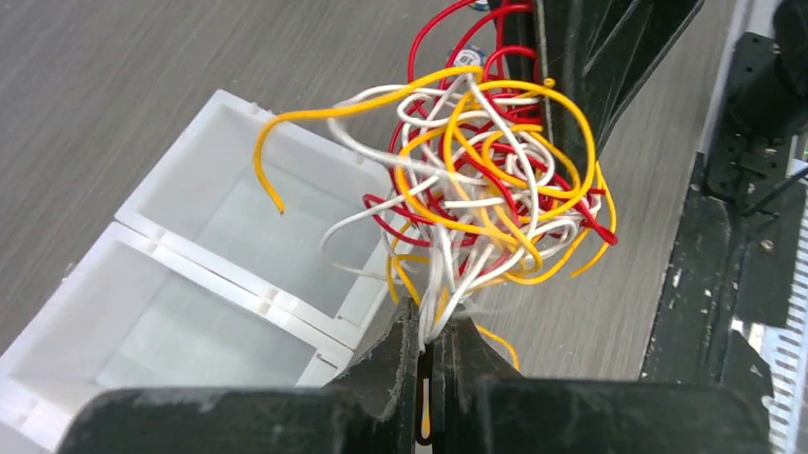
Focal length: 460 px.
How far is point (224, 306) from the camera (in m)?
0.37
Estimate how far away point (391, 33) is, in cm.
46.1
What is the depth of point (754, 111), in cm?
41.2
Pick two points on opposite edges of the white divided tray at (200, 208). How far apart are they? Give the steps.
Actual size ≈ 12.0 cm
Opposite edges: (234, 283), (316, 135)
Size in the image = √((316 - 234)² + (283 - 135)²) = 169 px
